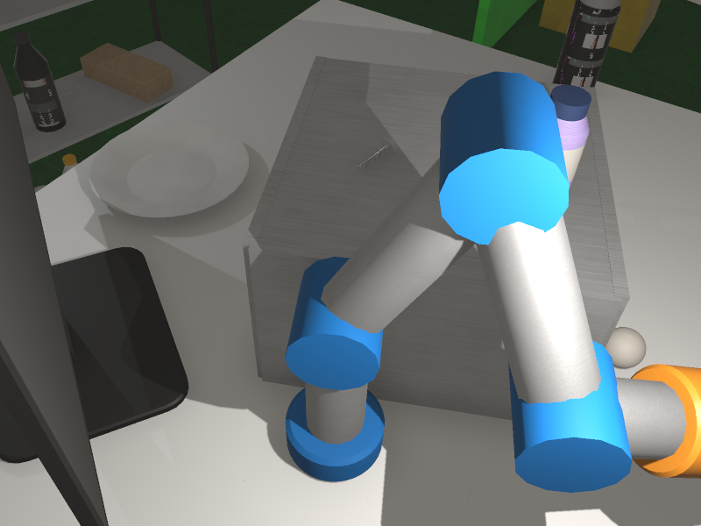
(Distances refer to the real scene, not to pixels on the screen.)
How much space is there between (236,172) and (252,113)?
14.9 centimetres

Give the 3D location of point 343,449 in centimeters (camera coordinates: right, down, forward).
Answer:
(-0.6, 15.3, 55.5)

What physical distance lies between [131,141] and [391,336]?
19.25 inches

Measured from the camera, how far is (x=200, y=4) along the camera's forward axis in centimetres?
263.4

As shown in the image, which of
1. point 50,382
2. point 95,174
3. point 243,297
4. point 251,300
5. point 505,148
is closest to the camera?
point 505,148

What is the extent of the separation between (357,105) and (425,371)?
0.26m

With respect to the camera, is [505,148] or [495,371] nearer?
[505,148]

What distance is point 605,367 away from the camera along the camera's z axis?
403mm

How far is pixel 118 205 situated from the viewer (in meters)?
0.78

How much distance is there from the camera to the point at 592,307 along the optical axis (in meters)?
0.50

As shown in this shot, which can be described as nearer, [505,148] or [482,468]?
[505,148]

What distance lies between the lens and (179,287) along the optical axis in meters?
0.72

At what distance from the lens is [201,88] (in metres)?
0.98

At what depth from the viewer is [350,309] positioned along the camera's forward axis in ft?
1.43

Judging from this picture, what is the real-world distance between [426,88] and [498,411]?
12.61 inches

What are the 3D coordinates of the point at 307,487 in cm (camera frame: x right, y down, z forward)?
(-3.6, 18.9, 56.8)

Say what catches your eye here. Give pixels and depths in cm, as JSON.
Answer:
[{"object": "plate", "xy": [168, 168], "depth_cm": 84.7}, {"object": "ball", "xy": [626, 347], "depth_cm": 63.7}]

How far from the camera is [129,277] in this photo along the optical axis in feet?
2.33
